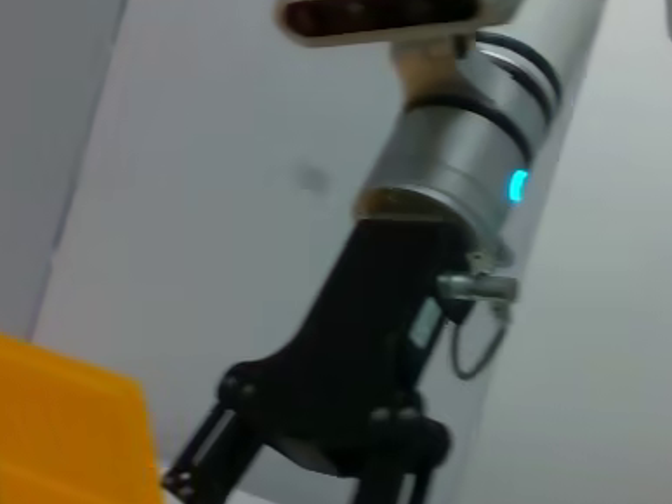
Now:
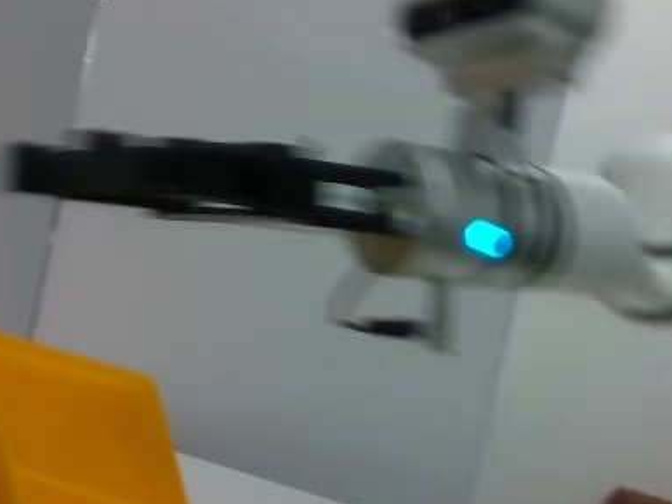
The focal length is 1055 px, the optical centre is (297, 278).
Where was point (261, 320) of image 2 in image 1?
[252, 336]
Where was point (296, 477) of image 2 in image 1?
[278, 492]
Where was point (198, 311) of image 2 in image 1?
[191, 324]
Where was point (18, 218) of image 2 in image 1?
[20, 223]
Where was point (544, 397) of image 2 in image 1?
[537, 432]
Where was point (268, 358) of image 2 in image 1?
hidden
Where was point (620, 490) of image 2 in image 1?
out of view
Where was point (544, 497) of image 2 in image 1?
out of view
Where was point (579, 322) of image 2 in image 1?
[575, 359]
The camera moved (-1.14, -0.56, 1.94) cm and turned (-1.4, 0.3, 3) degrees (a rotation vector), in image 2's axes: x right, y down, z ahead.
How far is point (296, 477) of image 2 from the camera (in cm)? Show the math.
Same point in image 1: (278, 492)
Lens distortion: small
With the camera's turn undone = (278, 492) rotated by (1.4, -0.3, -3) degrees = (283, 466)
Parallax in x = 283 − 296 = -13 px
Pixels from centre = 283 − 297 = -14 px
Depth = (focal length × move right − pixels from centre × move ahead) ÷ parallax = (1055 × (-1.14) − (-14) × 1.94) ÷ (-13) = (-1202.7 − (-27.16)) ÷ (-13) = -1175.54 ÷ (-13) = 90.4 cm
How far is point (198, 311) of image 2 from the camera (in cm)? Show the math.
Same point in image 1: (191, 324)
Lens distortion: small
With the camera's turn undone = (191, 324) rotated by (1.4, -0.3, -3) degrees = (187, 304)
Parallax in x = 187 − 198 = -11 px
Pixels from centre = 187 − 297 = -110 px
Depth = (focal length × move right − pixels from centre × move ahead) ÷ parallax = (1055 × (-1.14) − (-110) × 1.94) ÷ (-11) = (-1202.7 − (-213.4)) ÷ (-11) = -989.3 ÷ (-11) = 89.9 cm
